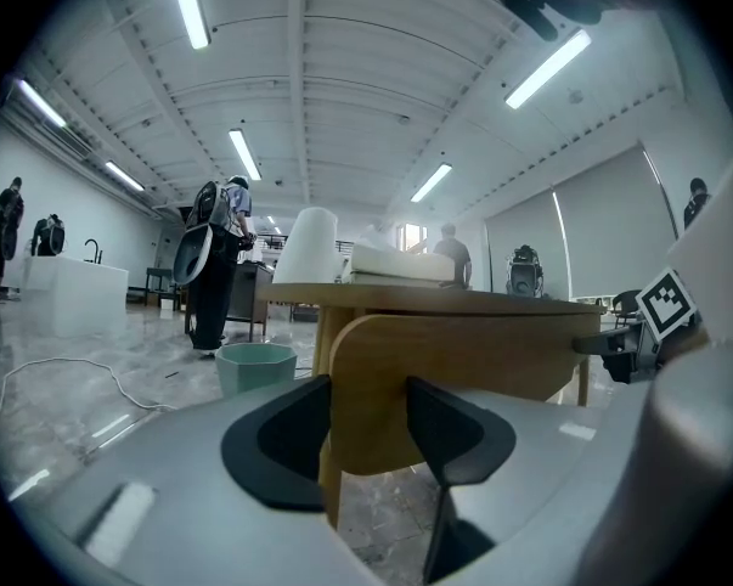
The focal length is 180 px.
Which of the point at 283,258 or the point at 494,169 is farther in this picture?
the point at 494,169

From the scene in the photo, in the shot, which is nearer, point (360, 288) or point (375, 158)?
point (360, 288)

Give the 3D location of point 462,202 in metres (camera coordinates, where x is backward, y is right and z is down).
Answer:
(-3.780, 2.268, -2.138)

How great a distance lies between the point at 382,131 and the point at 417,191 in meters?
1.271

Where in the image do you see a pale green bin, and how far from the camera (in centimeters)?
[255,368], 37.1 centimeters

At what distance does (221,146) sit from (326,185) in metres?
2.156

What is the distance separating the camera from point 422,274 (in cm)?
29.7

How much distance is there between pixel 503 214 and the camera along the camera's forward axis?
10.454 feet

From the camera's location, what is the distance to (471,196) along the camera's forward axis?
11.447 feet

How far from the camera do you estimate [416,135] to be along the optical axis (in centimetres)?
214.7

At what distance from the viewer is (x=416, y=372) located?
0.088 m

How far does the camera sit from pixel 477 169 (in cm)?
262.9

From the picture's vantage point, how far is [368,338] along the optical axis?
0.273 ft

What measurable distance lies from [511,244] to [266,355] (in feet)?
14.010

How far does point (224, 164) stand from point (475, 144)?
4.446 metres

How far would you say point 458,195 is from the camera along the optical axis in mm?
3505

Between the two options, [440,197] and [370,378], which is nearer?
[370,378]

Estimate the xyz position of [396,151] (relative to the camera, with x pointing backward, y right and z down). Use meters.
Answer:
(-2.520, 0.494, -2.307)
